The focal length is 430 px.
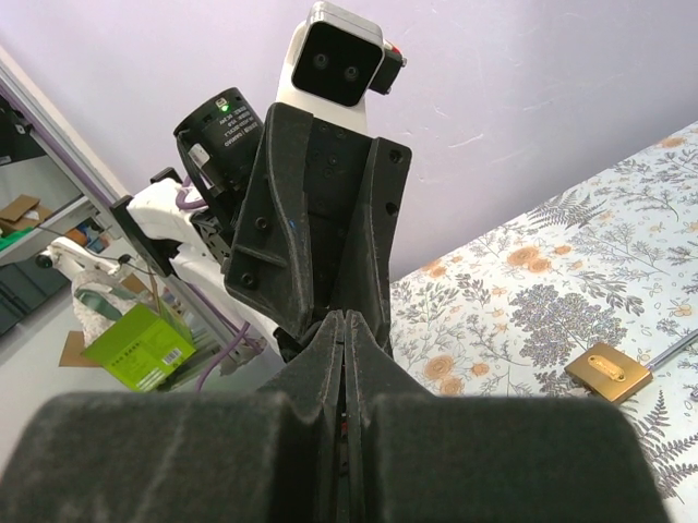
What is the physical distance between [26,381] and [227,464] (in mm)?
2683

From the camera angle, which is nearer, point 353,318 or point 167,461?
point 167,461

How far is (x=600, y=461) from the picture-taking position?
0.031 m

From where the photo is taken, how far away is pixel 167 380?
0.933m

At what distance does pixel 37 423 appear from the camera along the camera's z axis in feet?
0.108

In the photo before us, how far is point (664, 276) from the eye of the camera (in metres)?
0.457

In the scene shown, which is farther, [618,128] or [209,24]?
[618,128]

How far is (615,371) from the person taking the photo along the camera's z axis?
1.250ft

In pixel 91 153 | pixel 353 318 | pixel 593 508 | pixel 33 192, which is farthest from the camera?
pixel 33 192

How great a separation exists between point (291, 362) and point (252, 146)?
0.222 metres

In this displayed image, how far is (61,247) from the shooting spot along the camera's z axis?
1.245 m

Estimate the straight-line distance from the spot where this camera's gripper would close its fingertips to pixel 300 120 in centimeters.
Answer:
11.7

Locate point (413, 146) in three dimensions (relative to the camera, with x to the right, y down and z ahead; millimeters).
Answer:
(108, -201, 719)

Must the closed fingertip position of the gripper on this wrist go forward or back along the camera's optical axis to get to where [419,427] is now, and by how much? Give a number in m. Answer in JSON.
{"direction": "back", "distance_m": 0.117}

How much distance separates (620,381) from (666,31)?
601 millimetres

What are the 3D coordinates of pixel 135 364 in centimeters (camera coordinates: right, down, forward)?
(-44.2, 20.3, 88.1)

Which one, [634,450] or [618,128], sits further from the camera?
[618,128]

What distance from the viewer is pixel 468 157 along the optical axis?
729 mm

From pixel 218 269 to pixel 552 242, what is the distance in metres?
0.462

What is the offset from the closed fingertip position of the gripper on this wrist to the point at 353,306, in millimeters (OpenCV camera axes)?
(3, 0, 52)

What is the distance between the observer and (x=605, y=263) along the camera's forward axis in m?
0.519

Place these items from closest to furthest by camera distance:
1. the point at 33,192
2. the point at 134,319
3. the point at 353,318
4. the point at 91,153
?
the point at 353,318, the point at 91,153, the point at 134,319, the point at 33,192

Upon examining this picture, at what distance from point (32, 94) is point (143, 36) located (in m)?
0.199

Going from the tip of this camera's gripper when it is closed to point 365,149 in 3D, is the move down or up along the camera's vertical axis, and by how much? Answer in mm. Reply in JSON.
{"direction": "up", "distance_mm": 84}

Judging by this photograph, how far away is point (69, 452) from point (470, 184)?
2.531 feet

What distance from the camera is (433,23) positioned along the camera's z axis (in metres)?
0.643

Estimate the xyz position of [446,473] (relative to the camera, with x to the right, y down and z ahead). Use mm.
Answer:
(7, 15, 30)
